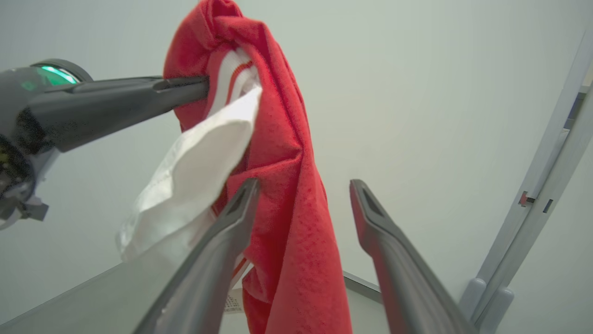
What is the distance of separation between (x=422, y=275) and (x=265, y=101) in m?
0.09

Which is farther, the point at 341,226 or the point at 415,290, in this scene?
the point at 341,226

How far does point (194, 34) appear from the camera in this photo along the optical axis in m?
0.12

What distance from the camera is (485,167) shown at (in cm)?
54.8

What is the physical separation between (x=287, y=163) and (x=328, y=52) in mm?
630

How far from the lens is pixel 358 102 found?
2.113 ft

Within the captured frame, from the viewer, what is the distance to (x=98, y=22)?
57.9cm

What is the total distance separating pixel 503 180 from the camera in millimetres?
537

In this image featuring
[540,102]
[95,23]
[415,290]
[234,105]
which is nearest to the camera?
[415,290]

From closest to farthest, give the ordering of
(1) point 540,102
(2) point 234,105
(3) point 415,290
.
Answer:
(3) point 415,290
(2) point 234,105
(1) point 540,102

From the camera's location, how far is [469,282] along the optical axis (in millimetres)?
608

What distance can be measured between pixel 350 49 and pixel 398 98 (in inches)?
7.34

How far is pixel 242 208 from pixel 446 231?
27.62 inches

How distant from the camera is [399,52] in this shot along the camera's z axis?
570 millimetres

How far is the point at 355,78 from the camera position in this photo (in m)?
0.63

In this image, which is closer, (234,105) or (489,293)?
(234,105)

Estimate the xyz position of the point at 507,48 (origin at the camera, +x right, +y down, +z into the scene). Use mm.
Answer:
(467, -261, 476)

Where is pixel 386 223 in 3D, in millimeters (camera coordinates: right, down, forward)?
(32, 20, 82)

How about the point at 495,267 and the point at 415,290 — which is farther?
the point at 495,267

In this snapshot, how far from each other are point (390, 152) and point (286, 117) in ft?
1.94

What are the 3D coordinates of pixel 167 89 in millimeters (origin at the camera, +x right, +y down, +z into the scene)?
(-65, -39, 113)

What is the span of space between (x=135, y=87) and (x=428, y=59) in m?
0.64
